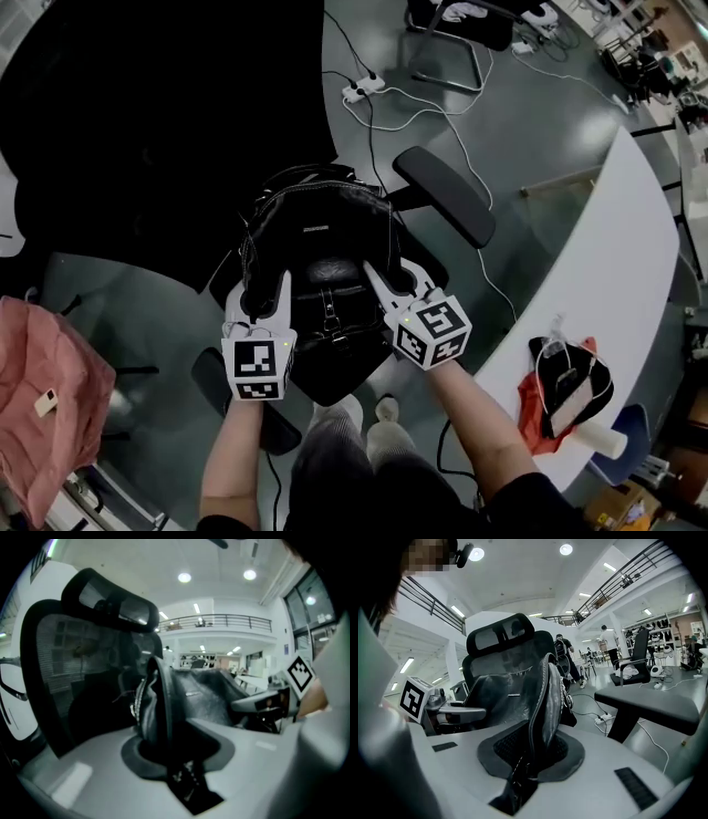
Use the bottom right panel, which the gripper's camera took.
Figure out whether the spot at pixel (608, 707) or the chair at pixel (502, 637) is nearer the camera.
The chair at pixel (502, 637) is closer.
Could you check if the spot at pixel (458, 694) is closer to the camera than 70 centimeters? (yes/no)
no
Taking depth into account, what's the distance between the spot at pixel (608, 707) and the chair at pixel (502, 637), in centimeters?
Roughly 155.2 centimeters.
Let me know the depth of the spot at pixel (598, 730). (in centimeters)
About 69.3 centimeters.
